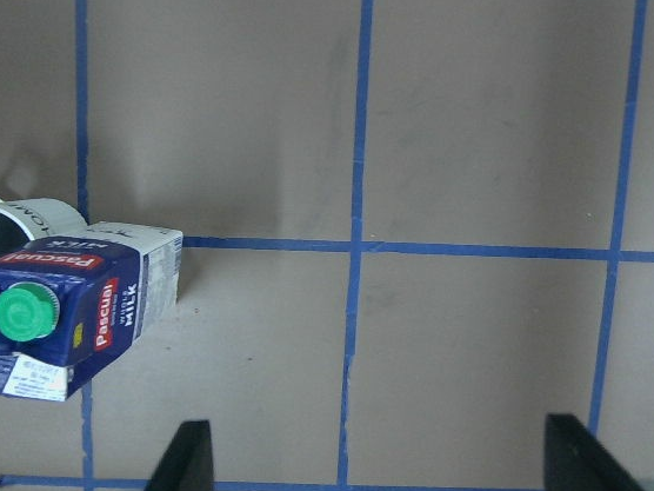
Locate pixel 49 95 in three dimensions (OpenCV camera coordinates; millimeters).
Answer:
(-240, -130, 474)

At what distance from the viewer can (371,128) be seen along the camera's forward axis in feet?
1.569

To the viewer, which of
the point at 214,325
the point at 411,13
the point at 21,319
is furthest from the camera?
the point at 214,325

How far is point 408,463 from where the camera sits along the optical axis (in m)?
0.531

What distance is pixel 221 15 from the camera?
1.517 ft

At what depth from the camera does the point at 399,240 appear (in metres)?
0.494

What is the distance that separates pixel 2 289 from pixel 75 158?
20.1 cm

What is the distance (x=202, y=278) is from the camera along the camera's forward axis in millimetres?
501

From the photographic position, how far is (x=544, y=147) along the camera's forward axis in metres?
0.480

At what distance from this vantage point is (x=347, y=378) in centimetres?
51.6

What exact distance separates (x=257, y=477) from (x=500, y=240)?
32.2 cm

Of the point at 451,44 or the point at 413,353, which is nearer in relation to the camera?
the point at 451,44

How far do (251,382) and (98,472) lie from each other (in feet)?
0.573

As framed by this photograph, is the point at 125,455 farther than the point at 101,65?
Yes

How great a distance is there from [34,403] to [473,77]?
1.646ft

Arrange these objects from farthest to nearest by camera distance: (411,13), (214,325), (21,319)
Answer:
(214,325)
(411,13)
(21,319)

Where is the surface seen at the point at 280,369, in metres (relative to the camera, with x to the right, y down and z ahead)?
(-0.043, 0.115, 0.515)

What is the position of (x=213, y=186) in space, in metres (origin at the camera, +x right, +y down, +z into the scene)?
(-0.101, -0.052, 0.487)

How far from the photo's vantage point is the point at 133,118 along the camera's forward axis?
47.7 centimetres

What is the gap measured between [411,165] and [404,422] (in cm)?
24.2

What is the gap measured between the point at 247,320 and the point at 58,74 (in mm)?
271

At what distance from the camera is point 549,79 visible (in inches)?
18.53

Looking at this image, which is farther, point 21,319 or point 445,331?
point 445,331
